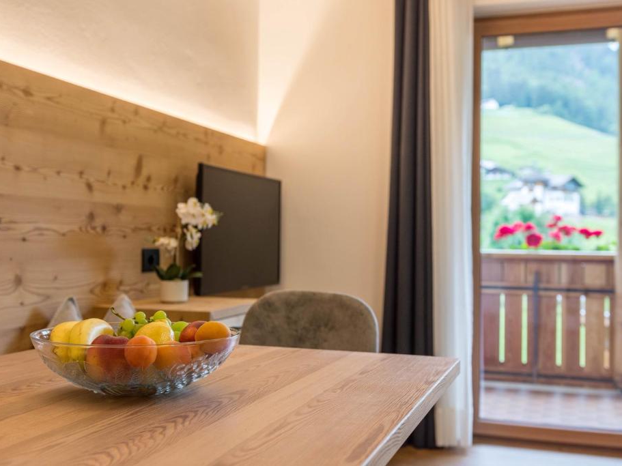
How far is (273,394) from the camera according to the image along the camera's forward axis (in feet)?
4.29

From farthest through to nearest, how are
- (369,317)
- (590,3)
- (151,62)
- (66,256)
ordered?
(590,3), (151,62), (66,256), (369,317)

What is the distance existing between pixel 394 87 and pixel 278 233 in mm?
1022

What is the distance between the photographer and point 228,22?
12.8ft

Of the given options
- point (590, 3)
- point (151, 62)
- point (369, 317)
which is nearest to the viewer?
point (369, 317)

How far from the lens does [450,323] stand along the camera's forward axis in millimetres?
3721

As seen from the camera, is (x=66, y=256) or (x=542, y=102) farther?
(x=542, y=102)

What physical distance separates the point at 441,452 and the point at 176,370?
2805 millimetres

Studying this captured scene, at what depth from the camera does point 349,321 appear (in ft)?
7.12

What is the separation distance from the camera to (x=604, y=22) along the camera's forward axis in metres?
3.75

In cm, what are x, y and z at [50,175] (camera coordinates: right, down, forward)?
(-90, -20, 251)

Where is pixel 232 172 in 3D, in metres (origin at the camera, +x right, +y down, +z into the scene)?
(-0.38, -0.29, 3.56)

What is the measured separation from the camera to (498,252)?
3891mm

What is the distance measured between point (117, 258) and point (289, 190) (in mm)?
1516

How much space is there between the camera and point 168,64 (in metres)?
3.30

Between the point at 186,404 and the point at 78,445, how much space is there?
0.86 ft

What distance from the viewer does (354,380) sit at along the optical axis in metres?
1.45

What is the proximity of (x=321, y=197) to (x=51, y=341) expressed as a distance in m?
3.02

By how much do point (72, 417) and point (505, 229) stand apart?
3.09 meters

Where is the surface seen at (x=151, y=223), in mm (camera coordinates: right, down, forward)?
(-682, -41, 3141)

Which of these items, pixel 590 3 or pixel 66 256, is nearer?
pixel 66 256

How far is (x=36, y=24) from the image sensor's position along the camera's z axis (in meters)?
2.48

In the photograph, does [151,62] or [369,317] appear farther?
[151,62]
